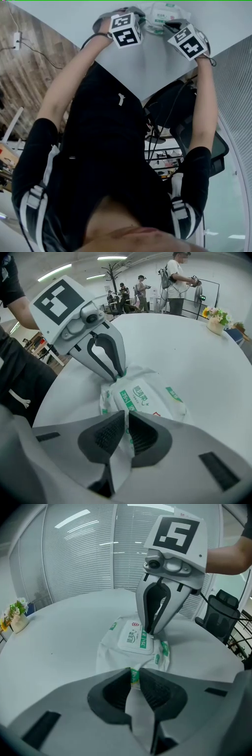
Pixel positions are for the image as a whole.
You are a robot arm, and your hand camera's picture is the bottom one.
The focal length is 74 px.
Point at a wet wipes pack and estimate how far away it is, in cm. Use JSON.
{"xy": [133, 646], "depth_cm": 13.3}
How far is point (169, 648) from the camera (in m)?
0.160
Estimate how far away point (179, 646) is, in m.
0.183
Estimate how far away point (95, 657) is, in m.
0.144
